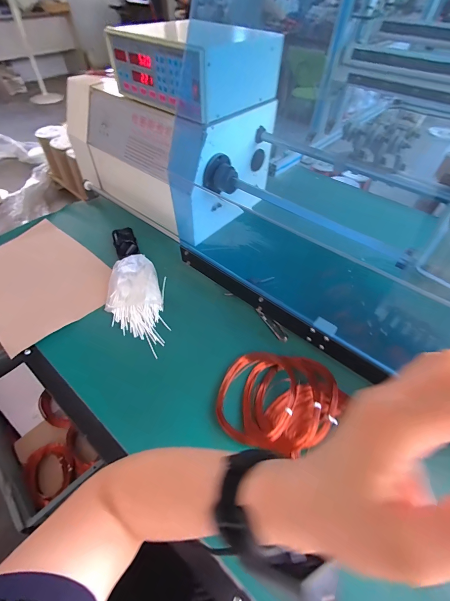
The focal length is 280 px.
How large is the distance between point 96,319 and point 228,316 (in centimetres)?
26.7

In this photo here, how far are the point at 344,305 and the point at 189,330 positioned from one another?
32.1cm

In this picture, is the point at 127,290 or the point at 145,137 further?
the point at 145,137

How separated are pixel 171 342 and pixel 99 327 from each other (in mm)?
146

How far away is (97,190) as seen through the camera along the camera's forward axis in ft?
2.731

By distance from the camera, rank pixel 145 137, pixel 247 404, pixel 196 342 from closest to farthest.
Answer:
pixel 247 404, pixel 196 342, pixel 145 137

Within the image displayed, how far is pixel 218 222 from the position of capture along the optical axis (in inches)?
28.86

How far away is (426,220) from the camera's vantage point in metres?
0.716

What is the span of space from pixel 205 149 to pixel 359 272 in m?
0.451

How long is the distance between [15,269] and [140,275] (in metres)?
0.403

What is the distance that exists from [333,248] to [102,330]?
0.595m

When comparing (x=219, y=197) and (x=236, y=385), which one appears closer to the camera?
(x=236, y=385)

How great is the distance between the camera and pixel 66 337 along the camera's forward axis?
1.756 feet

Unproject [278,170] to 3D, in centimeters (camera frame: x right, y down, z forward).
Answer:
(18.5, -45.3, 97.7)

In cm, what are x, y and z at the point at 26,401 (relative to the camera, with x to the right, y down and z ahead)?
(-75.7, 38.4, 107.2)

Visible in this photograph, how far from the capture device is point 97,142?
0.786 m

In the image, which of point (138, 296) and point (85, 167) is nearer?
point (138, 296)

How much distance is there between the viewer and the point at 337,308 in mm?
571

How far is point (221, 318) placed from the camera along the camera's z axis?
1.922 feet

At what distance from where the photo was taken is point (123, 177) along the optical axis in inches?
30.48

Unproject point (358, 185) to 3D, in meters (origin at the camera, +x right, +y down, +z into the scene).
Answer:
(0.983, -0.845, 2.066)

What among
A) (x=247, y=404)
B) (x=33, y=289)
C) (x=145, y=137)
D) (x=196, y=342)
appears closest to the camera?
(x=247, y=404)

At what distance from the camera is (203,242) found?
72.3 cm
